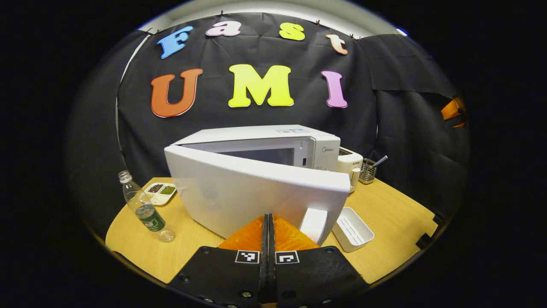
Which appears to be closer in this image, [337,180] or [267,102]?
[337,180]

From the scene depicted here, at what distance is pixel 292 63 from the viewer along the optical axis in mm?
595

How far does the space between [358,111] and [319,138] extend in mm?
700

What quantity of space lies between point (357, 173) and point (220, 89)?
27.69 inches

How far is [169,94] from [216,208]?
0.677 meters

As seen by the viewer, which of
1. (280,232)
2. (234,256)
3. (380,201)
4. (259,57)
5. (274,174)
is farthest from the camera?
(259,57)

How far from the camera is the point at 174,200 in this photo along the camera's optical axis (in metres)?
0.367

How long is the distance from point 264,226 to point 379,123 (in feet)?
3.319

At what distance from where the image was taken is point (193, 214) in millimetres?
263

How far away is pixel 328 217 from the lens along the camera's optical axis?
0.120 meters

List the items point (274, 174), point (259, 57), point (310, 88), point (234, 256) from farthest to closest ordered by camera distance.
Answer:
point (310, 88)
point (259, 57)
point (274, 174)
point (234, 256)

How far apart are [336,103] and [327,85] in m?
0.135

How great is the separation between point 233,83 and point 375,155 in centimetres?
102.3

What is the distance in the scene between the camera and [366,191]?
1.418 feet

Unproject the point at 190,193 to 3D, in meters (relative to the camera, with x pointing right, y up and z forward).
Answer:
(-0.152, -0.078, 0.213)

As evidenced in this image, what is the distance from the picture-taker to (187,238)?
23.1 cm

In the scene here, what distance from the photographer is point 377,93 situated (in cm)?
64.8

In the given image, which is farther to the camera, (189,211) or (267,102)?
(267,102)

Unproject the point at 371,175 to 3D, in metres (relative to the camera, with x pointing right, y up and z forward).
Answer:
(0.424, -0.093, 0.472)

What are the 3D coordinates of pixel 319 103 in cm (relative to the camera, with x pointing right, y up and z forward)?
(26.6, 34.4, 69.7)

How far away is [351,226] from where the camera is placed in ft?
0.898

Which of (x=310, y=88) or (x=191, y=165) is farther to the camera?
(x=310, y=88)

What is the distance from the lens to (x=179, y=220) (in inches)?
11.19
